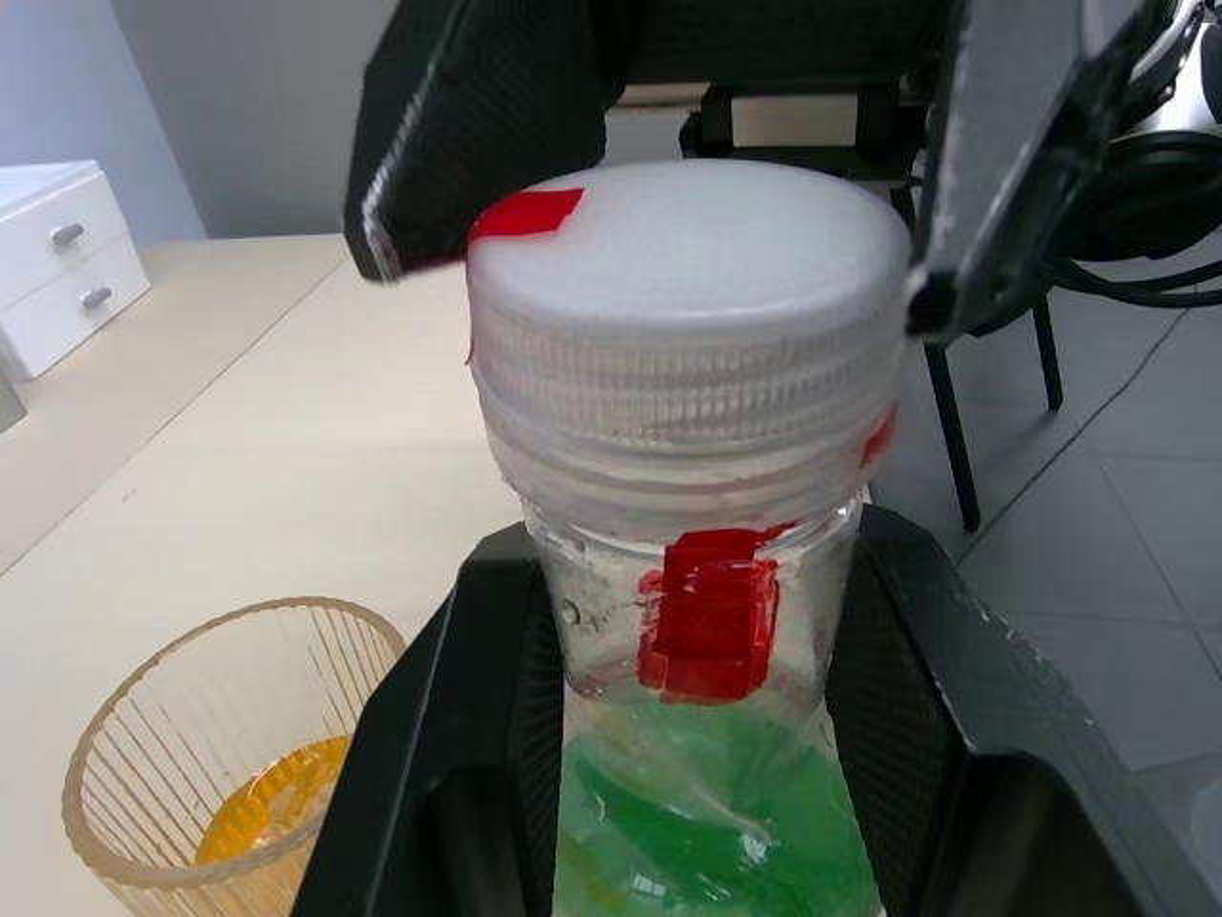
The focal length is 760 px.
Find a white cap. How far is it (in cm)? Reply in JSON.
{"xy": [690, 323], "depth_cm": 5.0}
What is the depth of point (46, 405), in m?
0.467
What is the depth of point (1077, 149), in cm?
6.4
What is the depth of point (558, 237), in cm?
6.0
